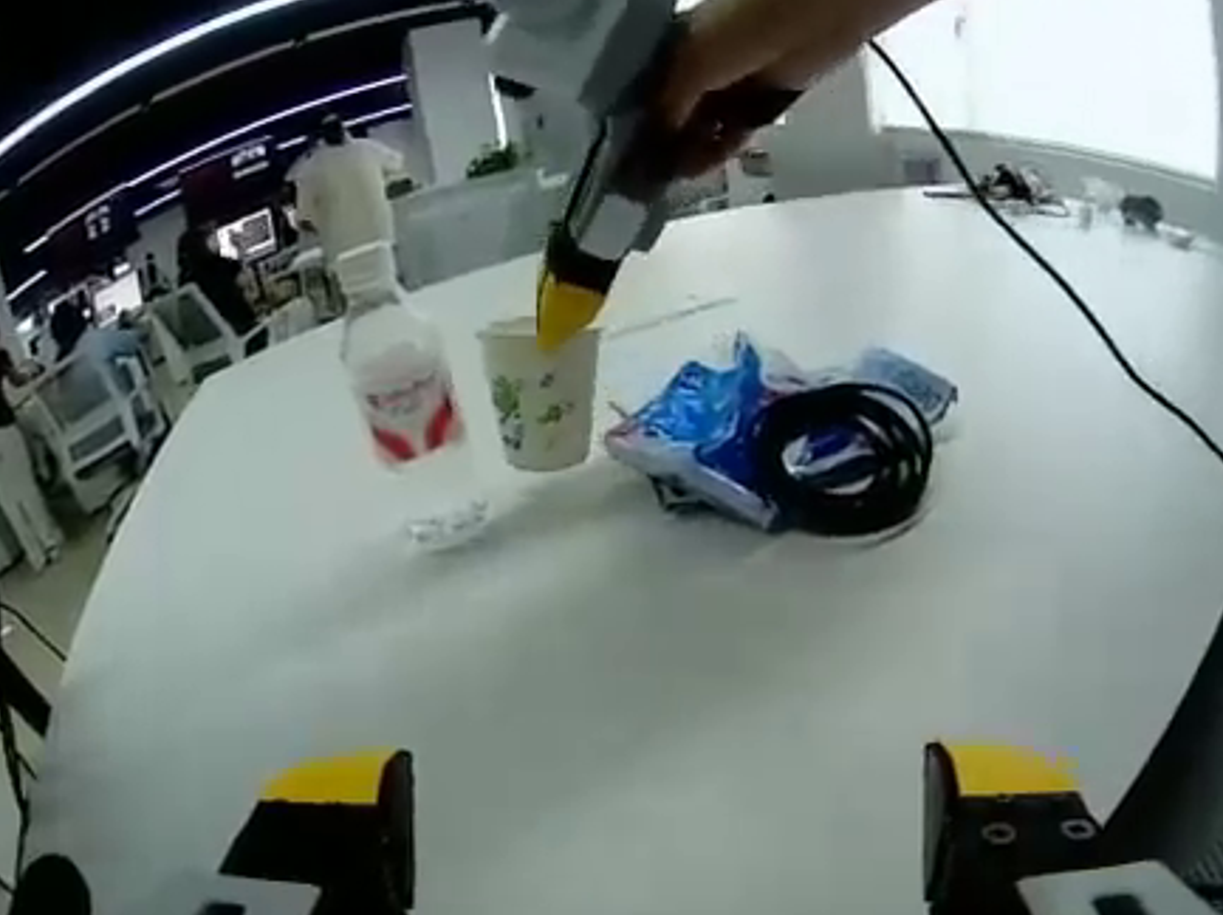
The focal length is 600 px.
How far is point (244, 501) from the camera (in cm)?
42.7
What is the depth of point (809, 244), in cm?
88.4
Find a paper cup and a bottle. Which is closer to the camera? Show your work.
Paper cup: at (540, 391), depth ≈ 31.4 cm
Bottle: at (396, 357), depth ≈ 27.3 cm
Comparison: 27.3 < 31.4
Closer to the camera: bottle
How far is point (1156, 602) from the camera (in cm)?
22.1
